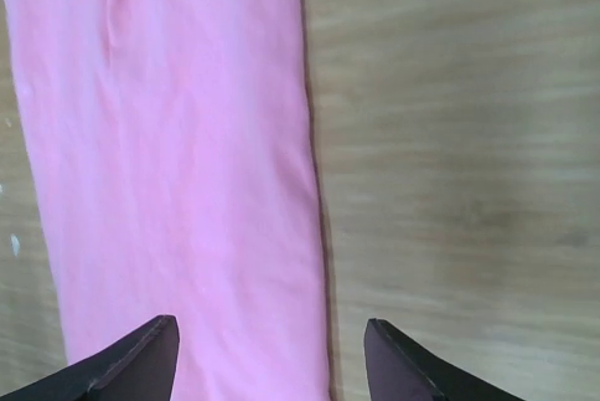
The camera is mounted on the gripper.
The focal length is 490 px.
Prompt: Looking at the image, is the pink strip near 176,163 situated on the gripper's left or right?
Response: The pink strip near 176,163? left.

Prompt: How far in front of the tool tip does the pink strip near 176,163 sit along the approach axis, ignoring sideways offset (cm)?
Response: 12.8 cm more.

